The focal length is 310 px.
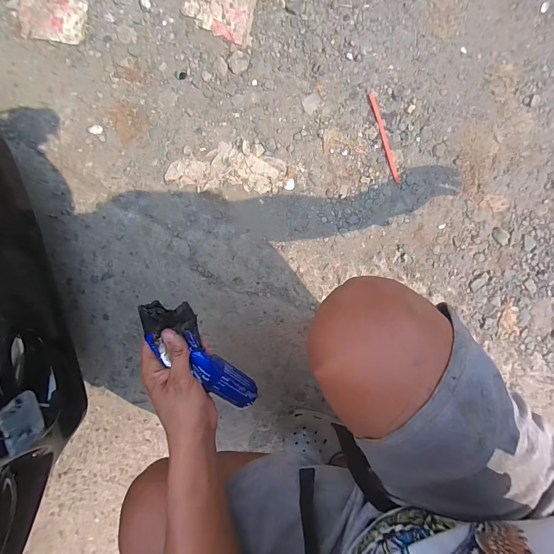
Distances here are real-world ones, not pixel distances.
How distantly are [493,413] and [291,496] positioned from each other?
11.00 inches

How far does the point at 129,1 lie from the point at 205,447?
0.832 metres

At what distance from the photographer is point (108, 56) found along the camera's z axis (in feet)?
2.080

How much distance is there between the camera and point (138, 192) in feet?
2.198

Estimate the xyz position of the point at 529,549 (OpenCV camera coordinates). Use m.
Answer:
(0.170, 0.184, 0.207)

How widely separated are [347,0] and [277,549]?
95.6 cm

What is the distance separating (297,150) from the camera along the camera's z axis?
673 millimetres

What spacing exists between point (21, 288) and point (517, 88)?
1036mm

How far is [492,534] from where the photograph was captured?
0.232m

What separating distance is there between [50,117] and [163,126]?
0.235 m

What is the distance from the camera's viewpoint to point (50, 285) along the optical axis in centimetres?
51.3

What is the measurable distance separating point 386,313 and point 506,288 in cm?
65.1

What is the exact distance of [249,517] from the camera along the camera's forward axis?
371 millimetres

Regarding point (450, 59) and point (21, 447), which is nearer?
point (21, 447)

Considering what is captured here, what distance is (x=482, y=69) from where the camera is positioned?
661 millimetres

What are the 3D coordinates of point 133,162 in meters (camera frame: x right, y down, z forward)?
(-0.310, -0.247, 0.664)

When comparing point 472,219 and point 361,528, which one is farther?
point 472,219

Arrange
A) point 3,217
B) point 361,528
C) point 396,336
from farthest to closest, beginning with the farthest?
point 3,217 > point 361,528 > point 396,336

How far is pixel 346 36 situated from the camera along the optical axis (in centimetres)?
64.9

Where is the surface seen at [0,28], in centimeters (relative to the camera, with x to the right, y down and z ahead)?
(-55.9, -50.3, 61.9)

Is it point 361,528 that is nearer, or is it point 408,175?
point 361,528

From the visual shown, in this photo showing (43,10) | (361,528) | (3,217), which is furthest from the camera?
(43,10)

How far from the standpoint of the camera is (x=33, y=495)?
0.519 m
